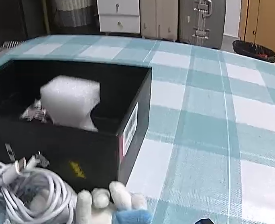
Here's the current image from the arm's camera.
Q1. How far is the plush toy located at column 111, row 208 from me, looking through this camera?
A1. 15.9 cm

Q2. At what distance from the camera does pixel column 93, row 189 appear?
A2. 18.1 cm

Q3. What's the length of the vector from the plush toy located at column 111, row 208 to pixel column 93, row 189?
A3. 2.8 cm

